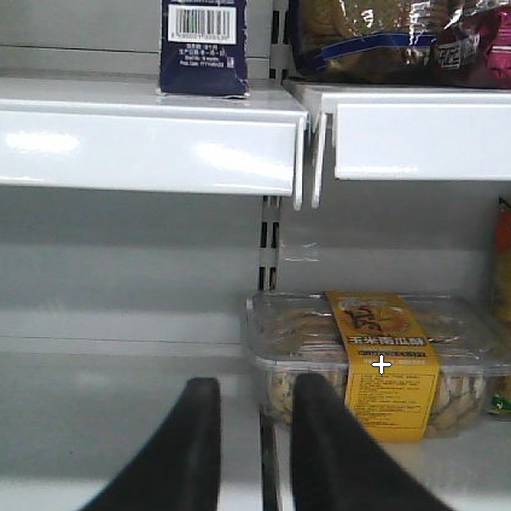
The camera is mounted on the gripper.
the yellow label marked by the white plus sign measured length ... 15 centimetres
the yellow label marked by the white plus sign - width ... 8 centimetres
